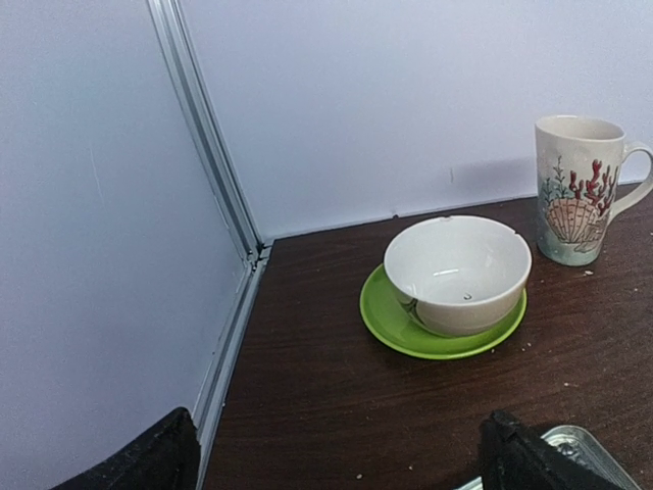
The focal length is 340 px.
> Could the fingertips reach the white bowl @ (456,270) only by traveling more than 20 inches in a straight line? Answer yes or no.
No.
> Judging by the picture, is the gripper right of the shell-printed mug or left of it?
left
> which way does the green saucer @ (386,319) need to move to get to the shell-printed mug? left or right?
right
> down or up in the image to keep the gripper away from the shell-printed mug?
down
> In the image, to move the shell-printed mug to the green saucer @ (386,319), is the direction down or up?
down
